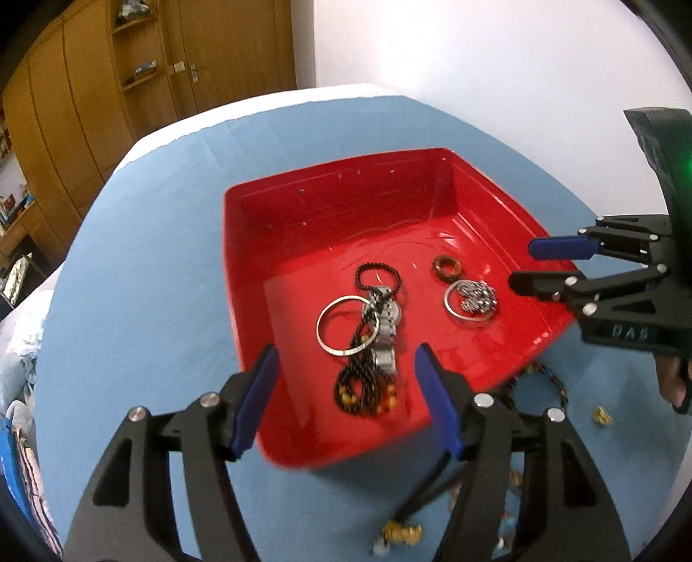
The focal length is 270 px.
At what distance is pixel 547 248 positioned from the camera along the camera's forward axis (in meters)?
0.16

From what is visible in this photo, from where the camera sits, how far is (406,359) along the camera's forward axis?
0.620ft

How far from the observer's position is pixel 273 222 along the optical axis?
261 mm

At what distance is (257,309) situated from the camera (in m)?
0.20

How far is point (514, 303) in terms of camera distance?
0.22 metres

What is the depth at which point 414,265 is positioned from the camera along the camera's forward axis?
0.804 ft

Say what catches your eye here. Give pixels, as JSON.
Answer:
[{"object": "red tray", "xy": [246, 242]}]

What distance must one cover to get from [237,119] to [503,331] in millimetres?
769

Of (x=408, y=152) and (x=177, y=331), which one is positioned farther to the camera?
(x=408, y=152)

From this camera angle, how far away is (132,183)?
407 mm

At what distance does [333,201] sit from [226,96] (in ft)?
7.84

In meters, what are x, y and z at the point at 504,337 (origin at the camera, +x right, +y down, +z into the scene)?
(0.134, 0.045, 0.196)

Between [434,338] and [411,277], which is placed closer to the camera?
[434,338]

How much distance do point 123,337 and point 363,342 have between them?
0.24 m

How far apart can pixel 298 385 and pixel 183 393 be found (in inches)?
3.77

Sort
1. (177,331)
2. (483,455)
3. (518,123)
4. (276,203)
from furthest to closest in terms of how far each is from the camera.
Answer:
(518,123) > (276,203) > (177,331) > (483,455)

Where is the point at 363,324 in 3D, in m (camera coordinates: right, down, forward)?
(0.011, 0.029, 0.194)

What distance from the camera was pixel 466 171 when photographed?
252mm
